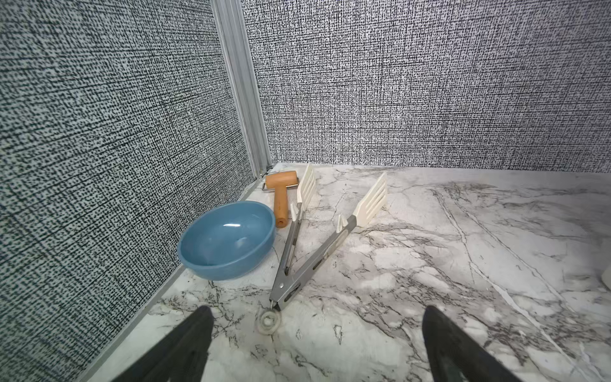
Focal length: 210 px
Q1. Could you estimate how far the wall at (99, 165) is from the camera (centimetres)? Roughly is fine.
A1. 25 cm.

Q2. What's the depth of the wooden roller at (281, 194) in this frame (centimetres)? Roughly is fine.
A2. I'd estimate 37 cm.

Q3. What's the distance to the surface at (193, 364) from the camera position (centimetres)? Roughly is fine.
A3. Somewhere near 8 cm.

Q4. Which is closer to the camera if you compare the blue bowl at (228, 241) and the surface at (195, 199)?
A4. The blue bowl at (228, 241) sits closer.

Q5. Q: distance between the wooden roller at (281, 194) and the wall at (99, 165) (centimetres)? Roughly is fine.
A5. I'd say 23 cm.

